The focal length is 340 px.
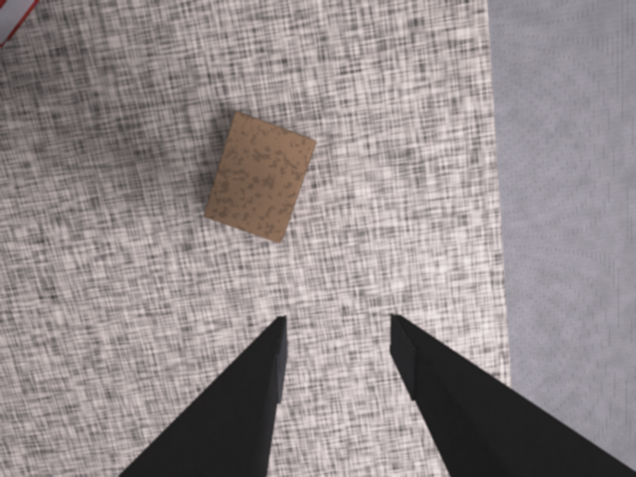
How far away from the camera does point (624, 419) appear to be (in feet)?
4.142

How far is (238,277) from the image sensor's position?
249 millimetres

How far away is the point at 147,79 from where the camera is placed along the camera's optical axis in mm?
226

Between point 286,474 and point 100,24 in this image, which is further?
point 286,474

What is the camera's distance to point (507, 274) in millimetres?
1169

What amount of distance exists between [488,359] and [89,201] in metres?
0.311

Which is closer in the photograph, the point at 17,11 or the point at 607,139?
the point at 17,11

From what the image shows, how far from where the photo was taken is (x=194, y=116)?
0.230 m

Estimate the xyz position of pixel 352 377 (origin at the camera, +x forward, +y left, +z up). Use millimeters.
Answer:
(262, -26, -106)

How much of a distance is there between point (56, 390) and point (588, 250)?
1.420m

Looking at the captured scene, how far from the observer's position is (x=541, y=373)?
4.044 ft

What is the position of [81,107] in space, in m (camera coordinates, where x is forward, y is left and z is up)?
(0.229, 0.157, 0.087)

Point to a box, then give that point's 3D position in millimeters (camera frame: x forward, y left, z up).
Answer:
(258, 177), at (212, 36, 38)

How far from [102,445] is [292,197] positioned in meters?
0.255

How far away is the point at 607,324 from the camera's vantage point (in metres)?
1.197

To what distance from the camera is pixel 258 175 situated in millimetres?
212

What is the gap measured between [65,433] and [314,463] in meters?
0.200

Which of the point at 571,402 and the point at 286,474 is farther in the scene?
the point at 571,402
